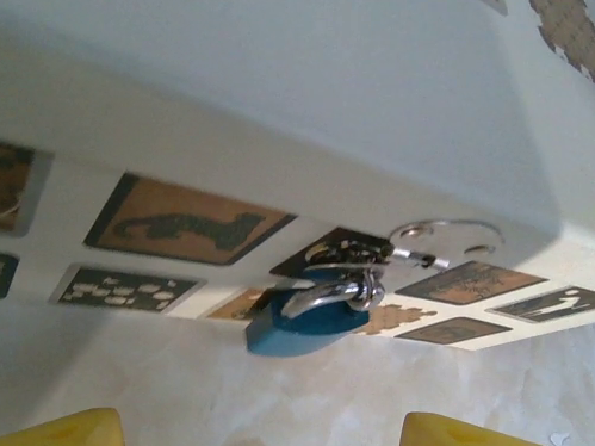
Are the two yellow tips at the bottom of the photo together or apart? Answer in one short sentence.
The two yellow tips are apart.
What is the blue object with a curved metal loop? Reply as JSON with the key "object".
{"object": "padlock"}
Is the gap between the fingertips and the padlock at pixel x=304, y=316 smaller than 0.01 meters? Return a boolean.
False
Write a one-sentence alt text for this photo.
A blue padlock hangs from a metal fitting on a pale surface decorated with brown and black pictures.
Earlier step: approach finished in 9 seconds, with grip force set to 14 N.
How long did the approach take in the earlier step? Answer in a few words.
9 seconds
